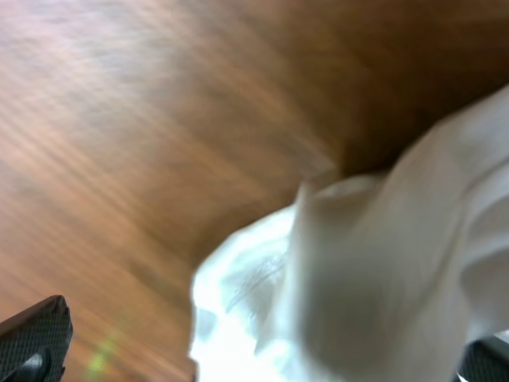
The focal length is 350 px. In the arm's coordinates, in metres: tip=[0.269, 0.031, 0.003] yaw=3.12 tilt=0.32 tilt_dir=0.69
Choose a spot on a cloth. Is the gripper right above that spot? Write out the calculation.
Cloth: at (475, 266)
Where the gripper would land: (248, 272)
Gap right in the picture: about 0.051 m
Gap up in the picture: about 0.026 m
Picture right, in the arm's axes = (cos(yaw), sin(yaw)) = (cos(3.12), sin(3.12)) = (-1.000, 0.022)
Picture up, in the arm's axes = (-sin(yaw), cos(yaw)) = (-0.022, -1.000)
Move = gap right * picture right + gap up * picture up = 0.051 * (-1.000, 0.022) + 0.026 * (-0.022, -1.000) = (-0.052, -0.025) m
Target = tip + move = (0.269, 0.031) + (-0.052, -0.025) = (0.217, 0.006) m
Length of the move = sqrt((-0.052)^2 + (-0.025)^2) = 0.058 m
Lined up (within 0.02 m)? 0.058 >= 0.02, so no
